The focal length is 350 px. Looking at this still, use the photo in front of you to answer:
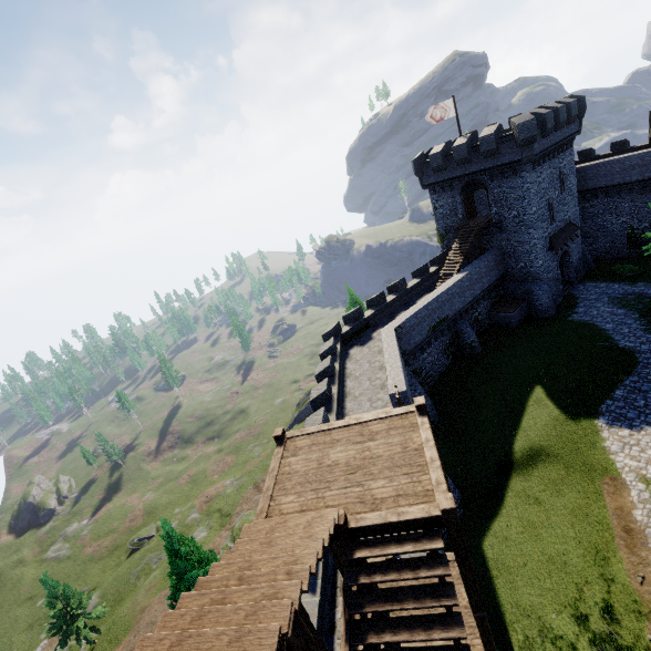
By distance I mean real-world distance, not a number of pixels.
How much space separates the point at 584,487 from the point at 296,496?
1896 cm

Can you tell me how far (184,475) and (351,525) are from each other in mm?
71091

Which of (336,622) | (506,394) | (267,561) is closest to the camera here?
(267,561)

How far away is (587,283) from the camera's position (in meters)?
36.9

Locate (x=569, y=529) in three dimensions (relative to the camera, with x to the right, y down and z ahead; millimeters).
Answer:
(12034, 10125, 17845)

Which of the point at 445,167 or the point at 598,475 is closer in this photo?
the point at 598,475

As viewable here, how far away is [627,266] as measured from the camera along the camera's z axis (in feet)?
116

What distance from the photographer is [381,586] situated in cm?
1108

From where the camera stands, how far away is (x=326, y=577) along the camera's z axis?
11.9m

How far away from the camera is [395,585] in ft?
36.0

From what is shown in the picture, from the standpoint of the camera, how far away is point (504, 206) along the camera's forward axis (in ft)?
108

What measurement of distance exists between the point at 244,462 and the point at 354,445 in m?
59.9

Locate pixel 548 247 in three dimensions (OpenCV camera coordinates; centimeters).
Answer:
(2079, -725, 3388)

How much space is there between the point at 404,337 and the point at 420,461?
801 inches

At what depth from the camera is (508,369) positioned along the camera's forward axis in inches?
1138

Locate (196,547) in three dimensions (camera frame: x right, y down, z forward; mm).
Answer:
(-6665, 11449, 17937)

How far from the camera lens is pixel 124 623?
37.5 meters

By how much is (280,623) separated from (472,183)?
3844cm

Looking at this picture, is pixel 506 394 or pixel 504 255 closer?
pixel 506 394

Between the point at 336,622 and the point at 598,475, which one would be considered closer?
the point at 336,622

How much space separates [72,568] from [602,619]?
230 feet

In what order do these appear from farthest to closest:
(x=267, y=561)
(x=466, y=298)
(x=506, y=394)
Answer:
(x=466, y=298) → (x=506, y=394) → (x=267, y=561)

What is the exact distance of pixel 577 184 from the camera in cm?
3976
